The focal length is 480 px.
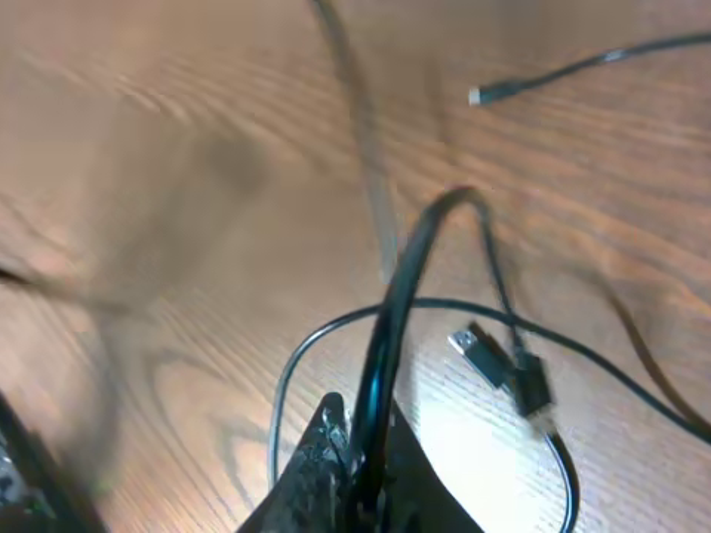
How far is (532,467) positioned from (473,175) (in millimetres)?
173

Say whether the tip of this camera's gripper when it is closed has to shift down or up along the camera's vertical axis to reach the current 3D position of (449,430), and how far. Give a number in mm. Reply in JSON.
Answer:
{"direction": "down", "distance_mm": 63}

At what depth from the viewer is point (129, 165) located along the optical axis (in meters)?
0.498

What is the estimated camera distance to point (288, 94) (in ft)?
1.305

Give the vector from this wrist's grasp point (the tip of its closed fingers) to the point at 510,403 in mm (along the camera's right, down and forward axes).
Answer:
(89, 42, 176)

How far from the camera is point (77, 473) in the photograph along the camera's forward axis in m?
0.462

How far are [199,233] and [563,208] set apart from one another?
299 millimetres

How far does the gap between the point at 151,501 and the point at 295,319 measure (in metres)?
0.212

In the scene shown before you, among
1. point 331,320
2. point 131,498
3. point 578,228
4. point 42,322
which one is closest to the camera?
point 578,228

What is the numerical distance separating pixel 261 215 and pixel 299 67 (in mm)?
127

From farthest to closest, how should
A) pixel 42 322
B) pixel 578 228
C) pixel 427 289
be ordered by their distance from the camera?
pixel 42 322
pixel 427 289
pixel 578 228

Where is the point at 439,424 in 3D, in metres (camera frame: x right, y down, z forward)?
(0.050, 0.095, 0.289)

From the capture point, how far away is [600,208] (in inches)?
10.38

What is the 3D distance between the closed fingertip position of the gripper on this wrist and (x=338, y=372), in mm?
238

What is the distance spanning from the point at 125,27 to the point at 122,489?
1.634 feet

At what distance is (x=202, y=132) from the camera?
1.465ft

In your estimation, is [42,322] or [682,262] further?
[42,322]

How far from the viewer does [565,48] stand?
0.287 metres

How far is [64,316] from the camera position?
0.518 meters

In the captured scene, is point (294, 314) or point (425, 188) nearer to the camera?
point (425, 188)

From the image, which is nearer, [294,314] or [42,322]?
[294,314]

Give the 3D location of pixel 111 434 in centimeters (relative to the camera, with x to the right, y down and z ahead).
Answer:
(-22.9, 15.8, 44.5)

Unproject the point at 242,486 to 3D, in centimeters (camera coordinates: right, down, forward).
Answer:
(-8.5, 16.5, 35.7)

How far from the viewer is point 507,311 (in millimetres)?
280

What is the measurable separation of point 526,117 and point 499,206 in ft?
0.186

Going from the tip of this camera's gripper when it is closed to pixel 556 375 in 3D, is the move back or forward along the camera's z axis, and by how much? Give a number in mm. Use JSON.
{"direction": "forward", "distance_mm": 167}

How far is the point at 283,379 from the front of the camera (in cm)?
35.3
